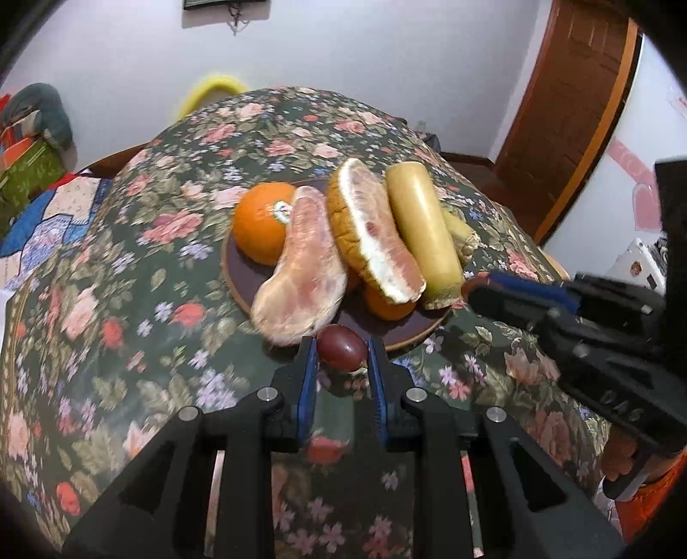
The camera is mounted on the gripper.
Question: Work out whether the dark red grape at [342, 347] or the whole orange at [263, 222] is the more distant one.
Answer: The whole orange is the farther one.

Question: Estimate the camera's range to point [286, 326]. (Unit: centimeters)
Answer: Approximately 13.4 cm.

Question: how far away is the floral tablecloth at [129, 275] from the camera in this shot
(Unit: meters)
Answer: Roughly 0.160 m from the viewpoint.

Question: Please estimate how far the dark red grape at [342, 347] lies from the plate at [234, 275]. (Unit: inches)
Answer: roughly 4.2 in

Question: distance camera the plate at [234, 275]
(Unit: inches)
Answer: 7.0 in.

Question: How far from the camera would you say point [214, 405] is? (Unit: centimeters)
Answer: Roughly 12.6 cm.

